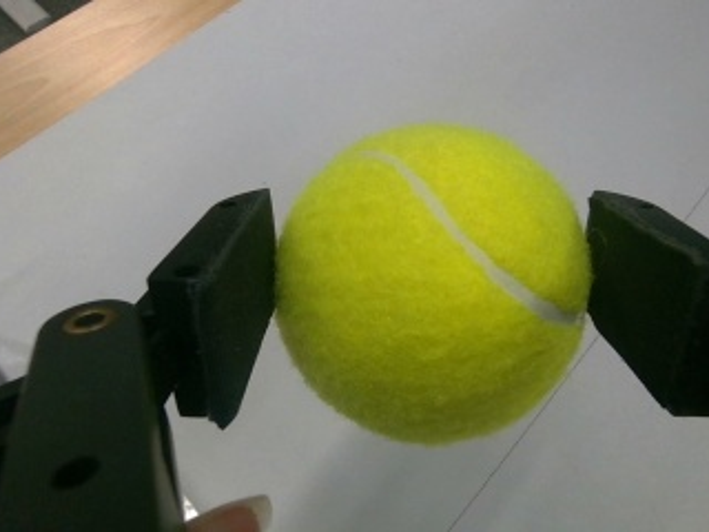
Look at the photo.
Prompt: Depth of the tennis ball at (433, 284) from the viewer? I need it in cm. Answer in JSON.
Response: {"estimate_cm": 7.0}

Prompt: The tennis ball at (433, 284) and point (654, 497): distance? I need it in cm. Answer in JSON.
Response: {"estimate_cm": 19.6}

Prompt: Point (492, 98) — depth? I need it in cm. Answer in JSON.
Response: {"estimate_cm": 28.1}

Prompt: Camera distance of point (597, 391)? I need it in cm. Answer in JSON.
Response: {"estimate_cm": 21.2}

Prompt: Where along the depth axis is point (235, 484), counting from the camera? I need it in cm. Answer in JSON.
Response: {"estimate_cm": 20.5}

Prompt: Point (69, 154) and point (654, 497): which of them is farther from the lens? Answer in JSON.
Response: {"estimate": "point (69, 154)"}

